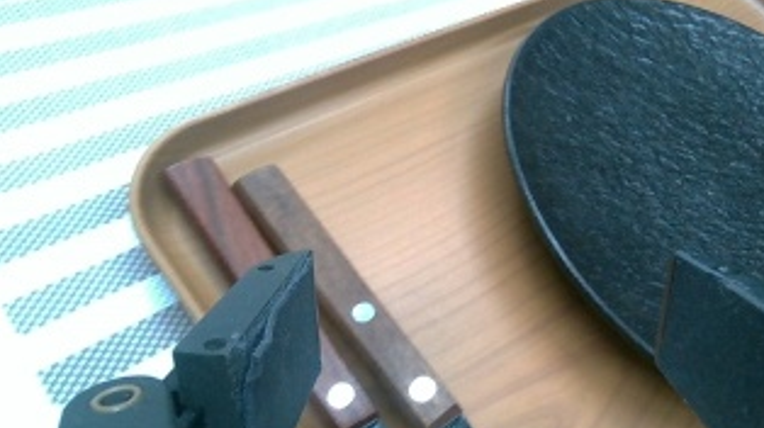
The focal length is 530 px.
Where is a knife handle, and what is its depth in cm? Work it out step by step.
Location: (290, 224)
Endpoints: (327, 313), (364, 285)
Span in pixels = √((364 − 327)² + (313 − 285)²) = 46 px
Real span ≈ 1.3 cm
Distance = focal length × real span ÷ span in pixels = 530 × 1.3 ÷ 46 = 15.0 cm
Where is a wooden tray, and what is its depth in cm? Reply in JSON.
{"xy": [380, 132], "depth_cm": 19.9}
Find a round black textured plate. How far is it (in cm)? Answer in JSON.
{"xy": [692, 144], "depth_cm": 22.8}
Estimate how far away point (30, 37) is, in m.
0.18
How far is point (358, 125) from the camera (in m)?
0.20
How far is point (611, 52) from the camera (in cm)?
23.2
